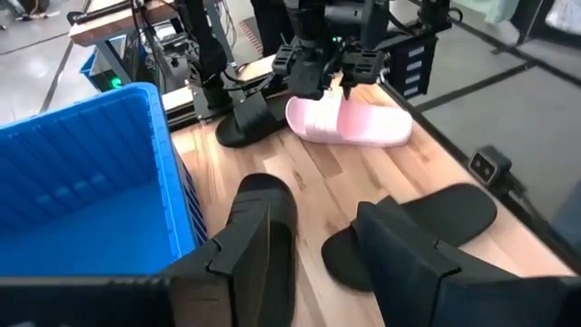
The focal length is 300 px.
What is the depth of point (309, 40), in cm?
41.0
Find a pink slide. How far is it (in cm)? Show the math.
Position in the image: (333, 121)
Opposite edges: (286, 114), (411, 124)
Span in the image = √((411 - 286)² + (124 - 114)²) = 125 px
Real span ≈ 24.5 cm
Distance from the camera = focal length × real span / span in the image = 300 × 24.5 / 125 = 58.8 cm
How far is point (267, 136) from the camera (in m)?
0.647
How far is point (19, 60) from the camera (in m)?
3.831
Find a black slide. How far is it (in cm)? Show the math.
Position in the image: (257, 118)
Opposite edges: (244, 101), (263, 137)
Span in the image = √((263 - 244)² + (137 - 101)²) = 41 px
Real span ≈ 9.0 cm
Distance from the camera = focal length × real span / span in the image = 300 × 9.0 / 41 = 65.9 cm
